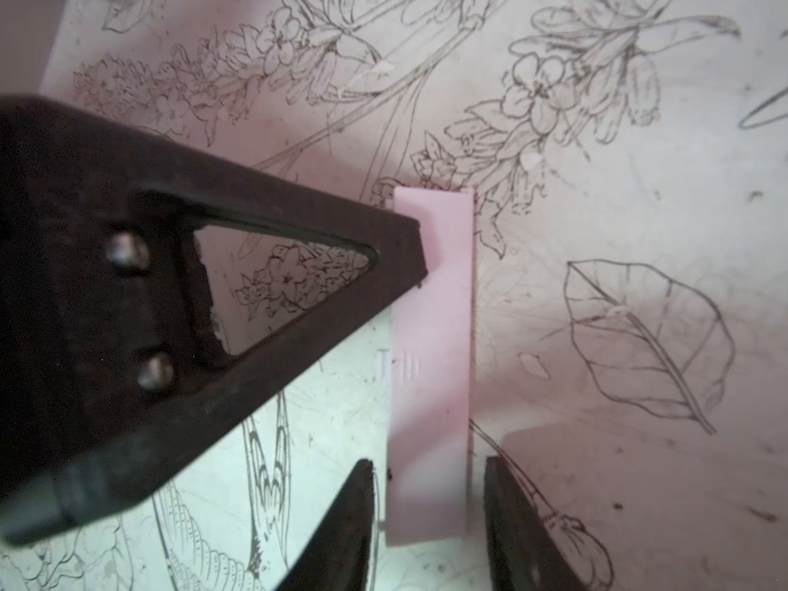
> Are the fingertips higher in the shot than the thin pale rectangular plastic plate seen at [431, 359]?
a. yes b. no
b
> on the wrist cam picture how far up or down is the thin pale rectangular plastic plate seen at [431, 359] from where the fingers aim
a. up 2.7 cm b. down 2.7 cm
a
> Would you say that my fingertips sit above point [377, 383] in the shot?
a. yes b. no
b
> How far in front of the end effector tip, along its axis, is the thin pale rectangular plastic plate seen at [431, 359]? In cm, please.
1.7 cm.
